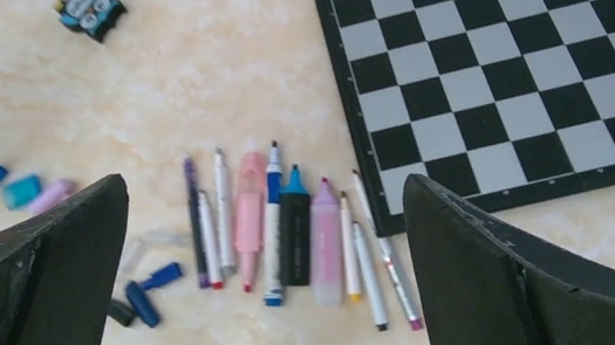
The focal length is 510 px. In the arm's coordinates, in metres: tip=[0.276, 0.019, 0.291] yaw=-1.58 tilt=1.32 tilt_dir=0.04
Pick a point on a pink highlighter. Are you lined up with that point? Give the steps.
Pink highlighter: at (250, 195)
Going straight down, the gripper lands at: (329, 290)
Gap right in the image ≈ -0.064 m
Gap up in the image ≈ 0.077 m
Image right, in the arm's axes = (cos(yaw), sin(yaw)) = (cos(-1.58), sin(-1.58)) = (-0.009, -1.000)
Image up, in the arm's axes = (-sin(yaw), cos(yaw)) = (1.000, -0.009)
Move = gap right × image right + gap up × image up = -0.064 × (-0.009, -1.000) + 0.077 × (1.000, -0.009) = (0.078, 0.063) m
Goal = tip + move = (0.276, 0.019) + (0.078, 0.063) = (0.354, 0.082) m
Length of the move = √(0.078² + 0.063²) = 0.100 m
Lined up (within 0.02 m)? 0.100 ≥ 0.02, so no
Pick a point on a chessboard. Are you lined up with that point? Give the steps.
Chessboard: at (547, 78)
Going straight down, the gripper lands at: (329, 290)
Gap right in the image ≈ 0.190 m
Gap up in the image ≈ 0.162 m
Image right, in the arm's axes = (cos(yaw), sin(yaw)) = (cos(-1.58), sin(-1.58)) = (-0.009, -1.000)
Image up, in the arm's axes = (-sin(yaw), cos(yaw)) = (1.000, -0.009)
Move = gap right × image right + gap up × image up = 0.190 × (-0.009, -1.000) + 0.162 × (1.000, -0.009) = (0.160, -0.191) m
Goal = tip + move = (0.276, 0.019) + (0.160, -0.191) = (0.436, -0.172) m
Length of the move = √(0.160² + (-0.191)²) = 0.249 m
Lined up (within 0.02 m)? 0.249 ≥ 0.02, so no
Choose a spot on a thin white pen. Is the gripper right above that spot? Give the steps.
Thin white pen: at (202, 193)
Going straight down, the gripper lands at: (329, 290)
Gap right in the image ≈ -0.110 m
Gap up in the image ≈ 0.084 m
Image right, in the arm's axes = (cos(yaw), sin(yaw)) = (cos(-1.58), sin(-1.58)) = (-0.009, -1.000)
Image up, in the arm's axes = (-sin(yaw), cos(yaw)) = (1.000, -0.009)
Move = gap right × image right + gap up × image up = -0.110 × (-0.009, -1.000) + 0.084 × (1.000, -0.009) = (0.085, 0.109) m
Goal = tip + move = (0.276, 0.019) + (0.085, 0.109) = (0.361, 0.128) m
Length of the move = √(0.085² + 0.109²) = 0.138 m
Lined up (within 0.02 m)? 0.138 ≥ 0.02, so no
